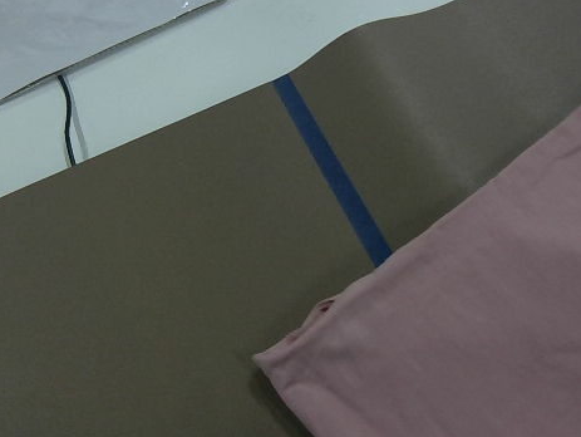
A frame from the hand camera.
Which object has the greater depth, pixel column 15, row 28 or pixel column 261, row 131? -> Seen from the camera, of pixel column 15, row 28 and pixel column 261, row 131 the further one is pixel column 15, row 28.
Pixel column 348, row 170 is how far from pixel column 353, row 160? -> As the crow flies, pixel column 353, row 160 to pixel column 348, row 170 is 0.6 cm.
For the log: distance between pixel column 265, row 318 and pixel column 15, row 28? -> Pixel column 15, row 28 lies at a distance from pixel column 265, row 318 of about 41.1 cm.
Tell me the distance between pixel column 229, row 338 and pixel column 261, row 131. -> distance from pixel column 229, row 338 to pixel column 261, row 131 is roughly 11.1 cm
